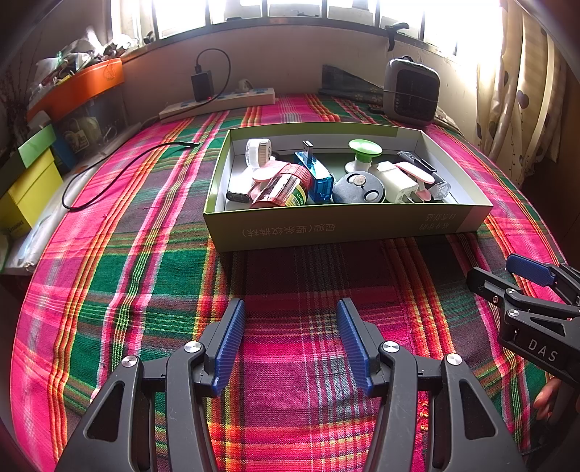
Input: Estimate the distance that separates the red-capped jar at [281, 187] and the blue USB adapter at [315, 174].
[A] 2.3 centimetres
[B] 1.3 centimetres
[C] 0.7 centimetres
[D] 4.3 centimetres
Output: D
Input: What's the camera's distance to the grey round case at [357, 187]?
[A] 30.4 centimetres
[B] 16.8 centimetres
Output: B
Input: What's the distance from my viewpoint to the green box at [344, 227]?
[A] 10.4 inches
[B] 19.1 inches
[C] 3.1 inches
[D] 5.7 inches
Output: D
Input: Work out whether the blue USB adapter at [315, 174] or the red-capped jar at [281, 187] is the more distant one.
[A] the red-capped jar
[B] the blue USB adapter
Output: B
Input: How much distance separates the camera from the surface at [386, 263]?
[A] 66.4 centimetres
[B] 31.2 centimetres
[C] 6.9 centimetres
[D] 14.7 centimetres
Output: D
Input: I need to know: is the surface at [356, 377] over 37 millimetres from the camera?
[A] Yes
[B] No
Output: A
